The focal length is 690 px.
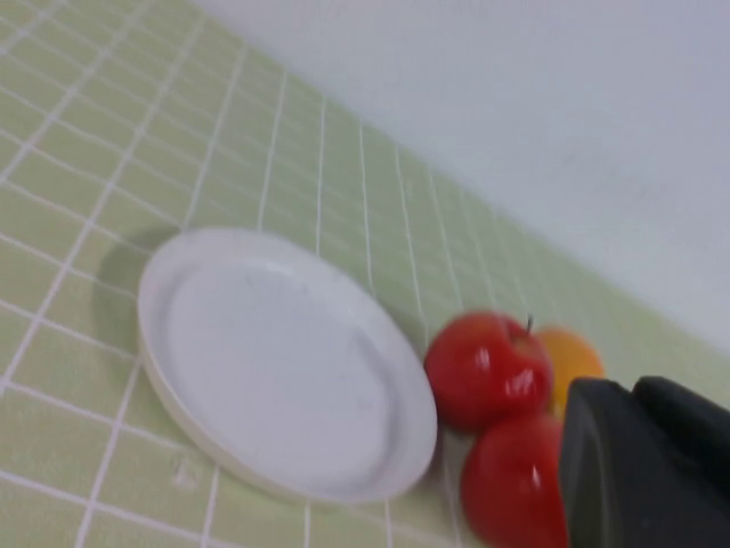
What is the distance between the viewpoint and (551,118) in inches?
30.10

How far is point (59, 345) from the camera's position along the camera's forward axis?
304mm

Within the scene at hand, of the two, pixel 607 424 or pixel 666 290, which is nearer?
pixel 607 424

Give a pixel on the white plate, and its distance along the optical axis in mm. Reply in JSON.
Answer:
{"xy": [286, 363], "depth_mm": 382}

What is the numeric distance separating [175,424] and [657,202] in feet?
2.233

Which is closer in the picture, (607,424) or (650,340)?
(607,424)

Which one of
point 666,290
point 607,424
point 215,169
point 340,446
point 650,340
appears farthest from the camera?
point 666,290

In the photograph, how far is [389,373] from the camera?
0.430m

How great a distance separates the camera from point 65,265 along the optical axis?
0.339 meters

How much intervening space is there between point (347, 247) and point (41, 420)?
284mm

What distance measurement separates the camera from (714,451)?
8.5 centimetres

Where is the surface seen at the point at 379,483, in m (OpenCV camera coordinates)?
(0.009, 0.101, 0.349)

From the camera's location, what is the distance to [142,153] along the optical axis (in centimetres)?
44.7

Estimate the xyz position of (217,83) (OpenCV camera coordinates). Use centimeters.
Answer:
(-12.2, -16.9, 58.7)

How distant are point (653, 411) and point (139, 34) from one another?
565 mm

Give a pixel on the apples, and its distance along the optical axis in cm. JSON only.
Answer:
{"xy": [487, 370], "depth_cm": 40.0}

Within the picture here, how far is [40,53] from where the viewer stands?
1.509 ft

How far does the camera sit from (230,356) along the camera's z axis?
359 mm

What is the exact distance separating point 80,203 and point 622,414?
0.345 meters
